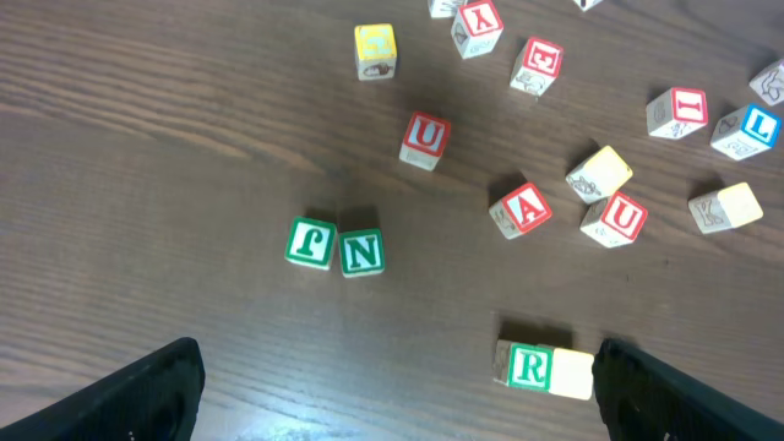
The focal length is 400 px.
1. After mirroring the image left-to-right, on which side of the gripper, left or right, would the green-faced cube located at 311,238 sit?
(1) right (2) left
1
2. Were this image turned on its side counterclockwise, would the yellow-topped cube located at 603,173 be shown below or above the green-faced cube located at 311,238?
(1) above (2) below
1
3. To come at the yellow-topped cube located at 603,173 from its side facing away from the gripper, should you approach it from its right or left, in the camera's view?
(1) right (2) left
1
